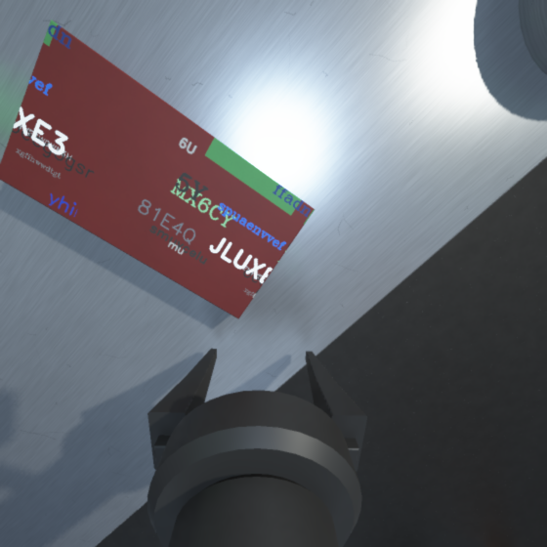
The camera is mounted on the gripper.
Estimate the distance from the camera to the spot at (47, 399).
[a] 0.21 meters
[b] 0.14 meters
a
Estimate the distance from the camera to the box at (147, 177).
[a] 0.07 meters
[b] 0.14 meters
b
Estimate the distance from the camera to the spot at (358, 193).
[a] 0.17 meters
[b] 0.30 meters
a
Estimate the distance from the camera to the spot at (48, 413).
[a] 0.09 meters
[b] 0.33 meters
[c] 0.21 meters
[d] 0.14 meters
c
Tell me whether the box is left or right of the end effector.
[a] left
[b] right
a
sideways + vertical offset from gripper axis to the spot at (358, 193)
[a] 0.07 meters left, 0.11 meters down
[b] 0.07 meters left, 0.11 meters up
[c] 0.07 meters right, 0.11 meters down
[d] 0.07 meters right, 0.11 meters up
d
Compute the lateral displacement of the spot at (47, 399) from the center of the fingertips.
[a] 0.18 meters left
[b] 0.18 meters right
a
